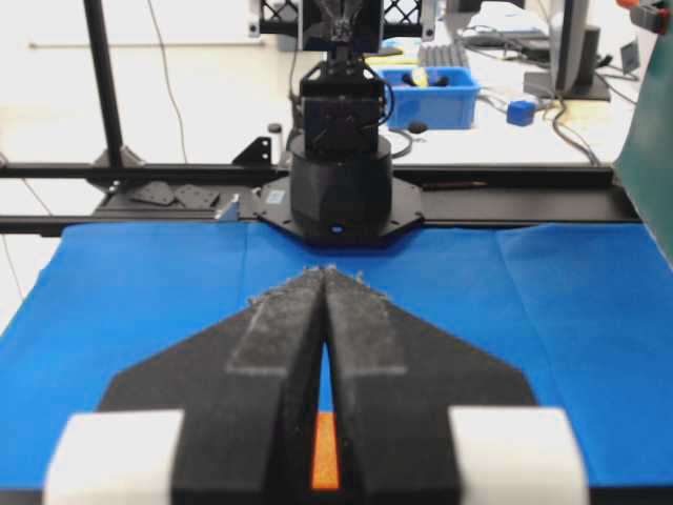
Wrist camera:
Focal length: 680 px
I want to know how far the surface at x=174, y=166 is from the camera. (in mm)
970
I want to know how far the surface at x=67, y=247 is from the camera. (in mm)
798
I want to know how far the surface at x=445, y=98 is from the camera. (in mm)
1536
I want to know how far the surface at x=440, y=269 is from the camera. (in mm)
766
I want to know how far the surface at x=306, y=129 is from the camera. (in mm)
743
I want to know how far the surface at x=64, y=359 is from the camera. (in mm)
618
